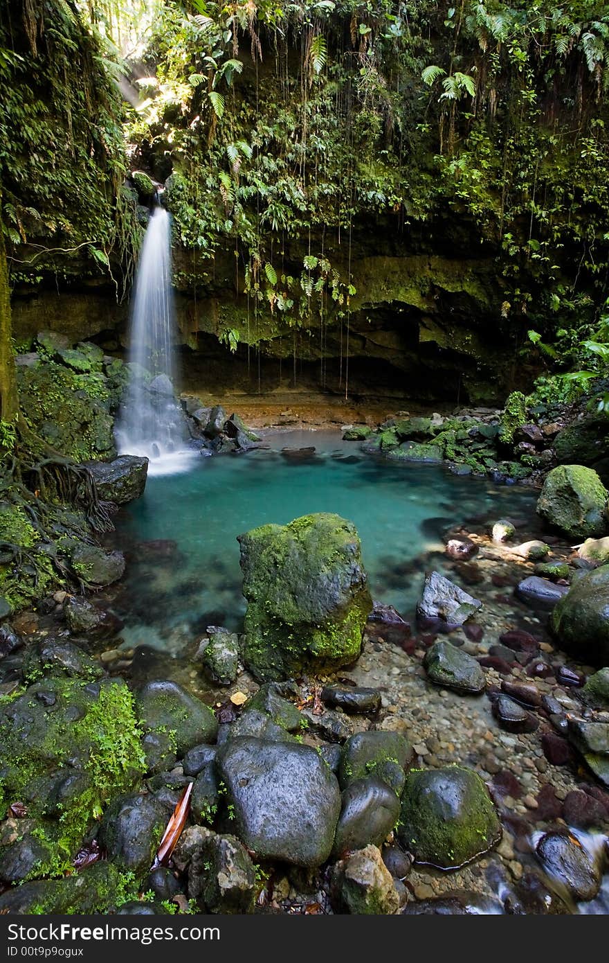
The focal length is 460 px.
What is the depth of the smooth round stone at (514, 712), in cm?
341.8
